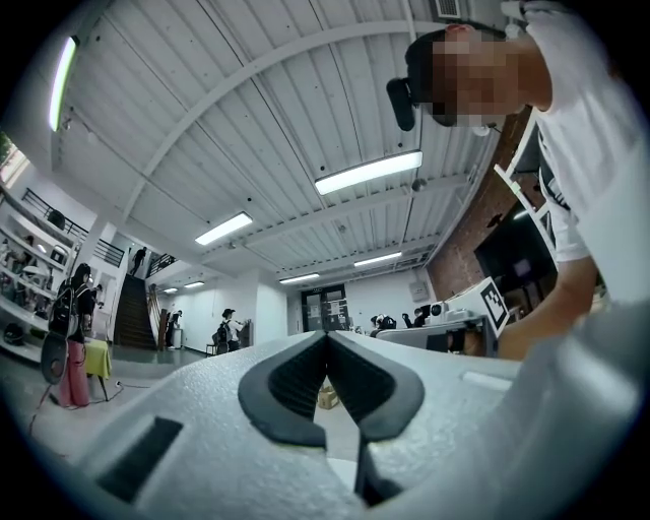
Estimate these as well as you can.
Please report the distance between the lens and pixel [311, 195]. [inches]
Depth: 87.5 in.
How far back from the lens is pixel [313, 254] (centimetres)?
The depth is 393.7 cm.
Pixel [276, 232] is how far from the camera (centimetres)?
The depth is 267.1 cm.
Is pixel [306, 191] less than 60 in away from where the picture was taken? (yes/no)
no
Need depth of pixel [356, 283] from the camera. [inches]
204.6 in from the camera.
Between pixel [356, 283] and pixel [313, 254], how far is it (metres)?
About 2.138 m, straight-line.
